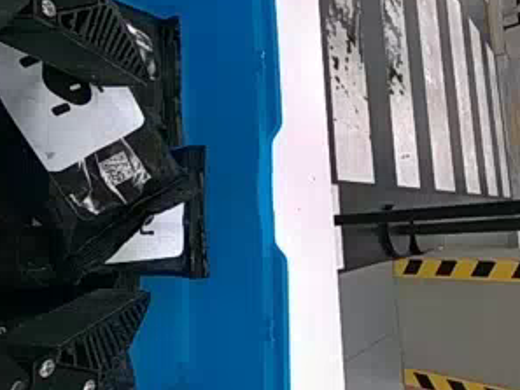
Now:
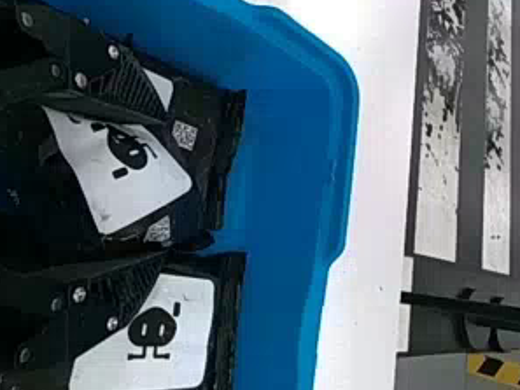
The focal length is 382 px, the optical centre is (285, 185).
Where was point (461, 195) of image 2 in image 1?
[372, 121]
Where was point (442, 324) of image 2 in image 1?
[369, 238]
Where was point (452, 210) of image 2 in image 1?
[366, 137]
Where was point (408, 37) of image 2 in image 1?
out of view
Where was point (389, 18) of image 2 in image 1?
out of view
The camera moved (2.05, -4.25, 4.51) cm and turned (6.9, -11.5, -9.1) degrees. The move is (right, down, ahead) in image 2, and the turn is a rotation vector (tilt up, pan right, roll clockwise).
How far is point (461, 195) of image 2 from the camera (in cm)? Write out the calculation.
Same point in image 1: (372, 121)
Lens distortion: small
Corrected for the turn = (372, 121) rotated by (-6.9, 11.5, 9.1) degrees = (462, 186)
Disparity in y = 186 - 195 = -9 px, too small to triangulate
Depth ~ 195.2 cm
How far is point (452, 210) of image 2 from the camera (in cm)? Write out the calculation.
Same point in image 1: (366, 137)
Lens distortion: small
Corrected for the turn = (366, 137) rotated by (-6.9, 11.5, 9.1) degrees = (453, 202)
Disparity in y = 202 - 210 = -8 px, too small to triangulate
Depth ~ 189.1 cm
